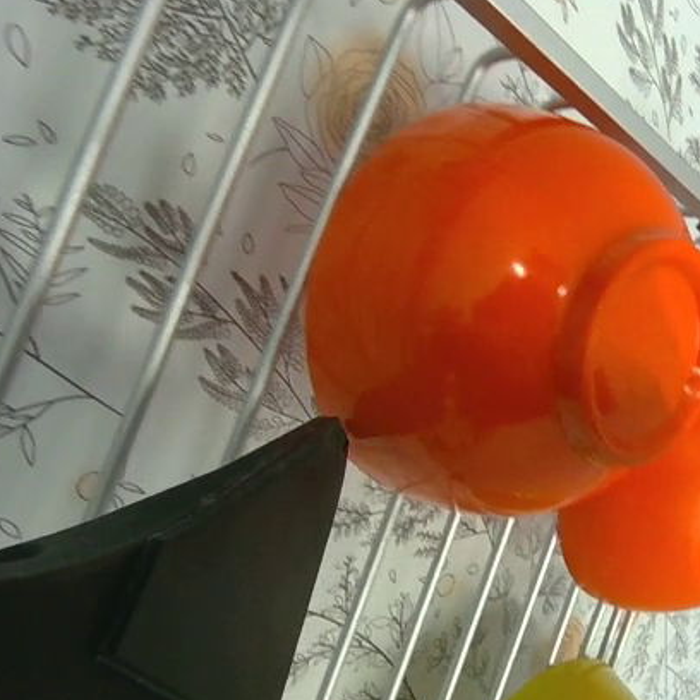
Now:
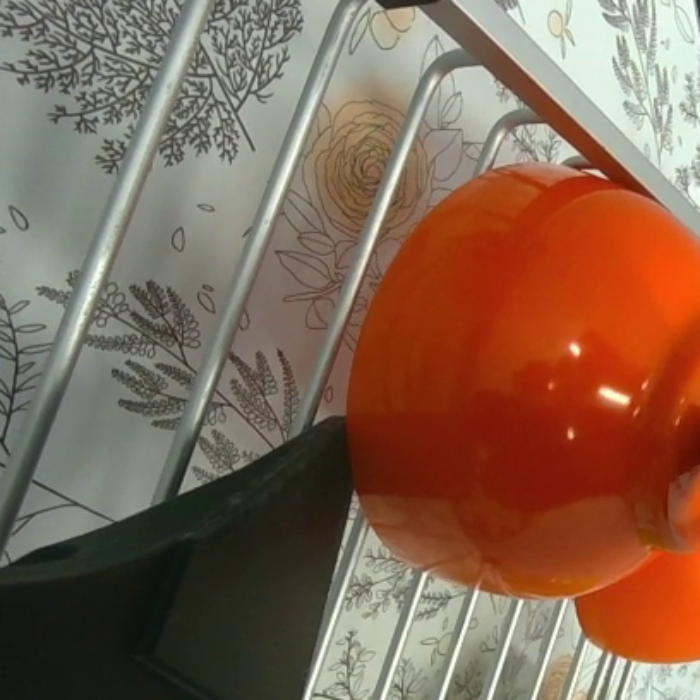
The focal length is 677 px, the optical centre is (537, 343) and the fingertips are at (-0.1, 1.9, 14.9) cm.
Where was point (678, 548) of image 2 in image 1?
[620, 461]
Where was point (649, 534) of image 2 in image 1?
[584, 445]
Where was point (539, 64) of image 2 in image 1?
out of view
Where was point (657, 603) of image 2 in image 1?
[634, 536]
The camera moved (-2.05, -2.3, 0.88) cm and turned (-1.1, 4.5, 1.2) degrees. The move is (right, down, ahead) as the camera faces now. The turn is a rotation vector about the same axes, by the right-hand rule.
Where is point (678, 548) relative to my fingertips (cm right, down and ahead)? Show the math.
Same point in image 1: (620, 461)
Lens distortion: small
Corrected for the turn = (620, 461) rotated by (1.1, -4.5, -1.2) degrees = (569, 446)
Shift in x = 569 - 678 = -109 px
Pixels from centre = 569 - 537 = 32 px
Depth = (focal length * move right - pixels from centre * move ahead) / shift = (677 * (-2.05) - 32 * 0.88) / (-109) = (-1387.85 - 28.16) / (-109) = -1416.01 / (-109) = 13.0 cm
Right of the camera = (x - centre x) * depth / focal length = (678 - 537) * 13.0 / 677 = 2.7 cm
Down from the camera = (y - centre y) * depth / focal length = (548 - 343) * 13.0 / 677 = 3.9 cm
From the fingertips = (right, down, depth) - fingertips = (2.7, 3.9, 13.0) - (-0.1, 1.9, 14.9) = (2.8, 2.0, -1.9) cm
Between the fingers? maybe
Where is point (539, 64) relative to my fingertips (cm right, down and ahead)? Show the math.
Same point in image 1: out of view, so can't triangulate
Depth by eye: about 13.1 cm
Right of the camera = (x - centre x) * depth / focal length = (539 - 537) * 13.1 / 677 = 0.0 cm
Down from the camera = (y - centre y) * depth / focal length = (64 - 343) * 13.1 / 677 = -5.4 cm
From the fingertips = (right, down, depth) - fingertips = (0.0, -5.4, 13.1) - (-0.1, 1.9, 14.9) = (0.1, -7.3, -1.8) cm
Between the fingers? no
